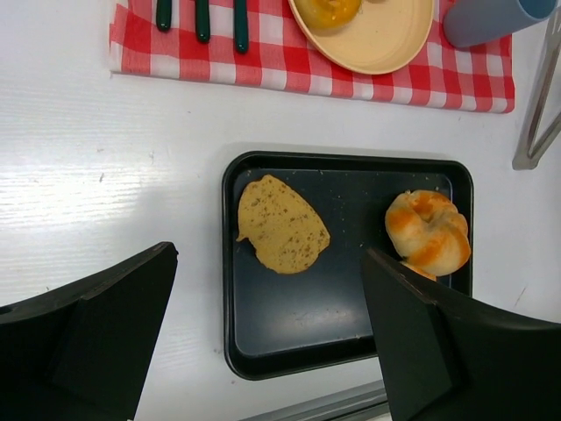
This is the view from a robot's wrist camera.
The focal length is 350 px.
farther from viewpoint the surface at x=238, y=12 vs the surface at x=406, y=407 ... surface at x=238, y=12
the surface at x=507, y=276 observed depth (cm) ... 53
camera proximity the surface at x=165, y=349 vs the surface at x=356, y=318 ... surface at x=165, y=349
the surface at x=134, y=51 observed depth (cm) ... 32
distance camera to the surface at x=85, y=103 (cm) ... 31
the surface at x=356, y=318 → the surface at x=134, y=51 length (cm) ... 38
